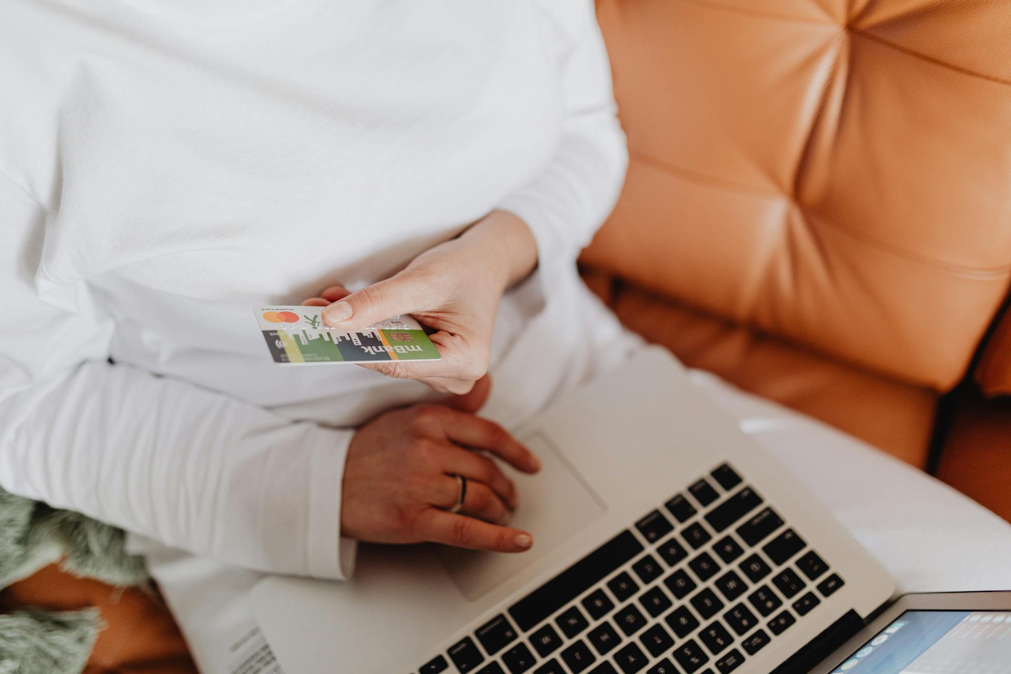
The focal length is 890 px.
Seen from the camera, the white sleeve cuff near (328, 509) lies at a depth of 49.0 centimetres.
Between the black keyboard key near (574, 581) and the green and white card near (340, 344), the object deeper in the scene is the black keyboard key.
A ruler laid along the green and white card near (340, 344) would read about 8.2 centimetres.
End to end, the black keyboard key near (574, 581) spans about 7.9 centimetres.
